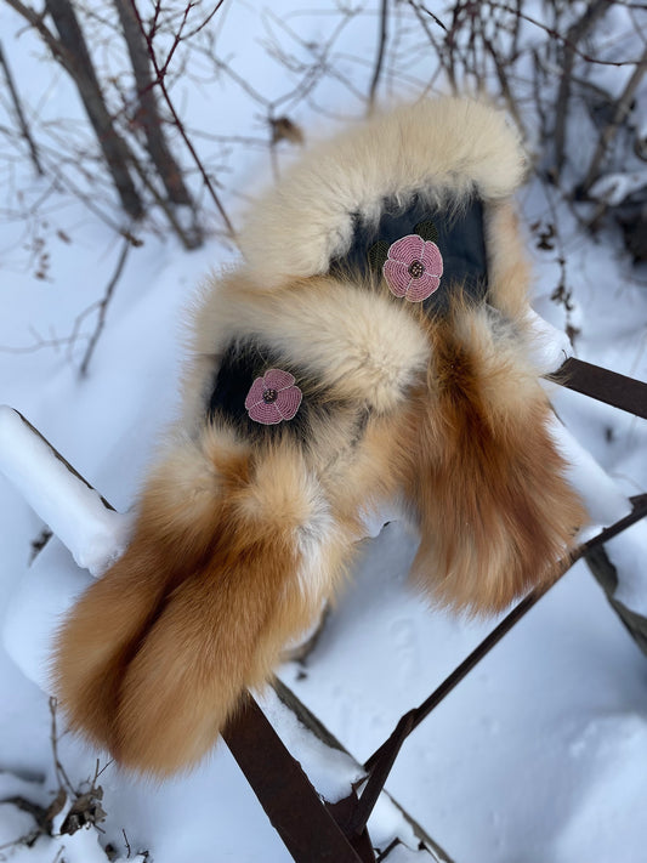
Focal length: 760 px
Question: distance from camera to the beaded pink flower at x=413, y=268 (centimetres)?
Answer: around 52.5 cm

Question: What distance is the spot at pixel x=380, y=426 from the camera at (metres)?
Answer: around 0.519 m

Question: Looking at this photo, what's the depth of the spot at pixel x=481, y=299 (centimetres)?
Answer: around 54.7 cm

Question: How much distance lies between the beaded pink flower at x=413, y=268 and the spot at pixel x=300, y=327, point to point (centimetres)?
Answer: around 8.8 cm

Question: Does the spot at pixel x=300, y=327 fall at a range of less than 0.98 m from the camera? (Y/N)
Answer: Y

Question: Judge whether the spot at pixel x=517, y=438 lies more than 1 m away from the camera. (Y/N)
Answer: N

